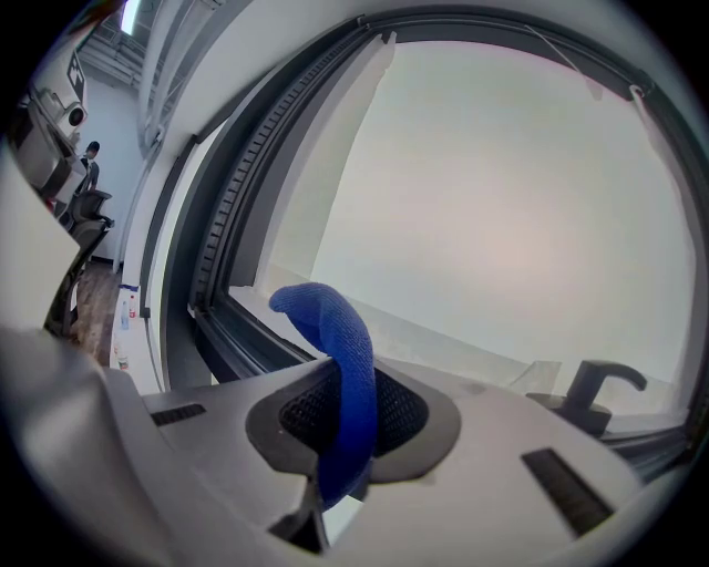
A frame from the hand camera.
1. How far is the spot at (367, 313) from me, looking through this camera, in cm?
I'd say 16.4 cm.
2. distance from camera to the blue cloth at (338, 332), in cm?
It's about 9.0 cm away.
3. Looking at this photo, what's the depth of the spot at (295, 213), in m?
Roughly 0.217 m from the viewpoint.
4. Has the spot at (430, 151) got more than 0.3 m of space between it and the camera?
nope
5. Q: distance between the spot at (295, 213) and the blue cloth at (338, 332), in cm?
19.2 cm
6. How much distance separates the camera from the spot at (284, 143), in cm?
Somewhere near 18.5 cm.
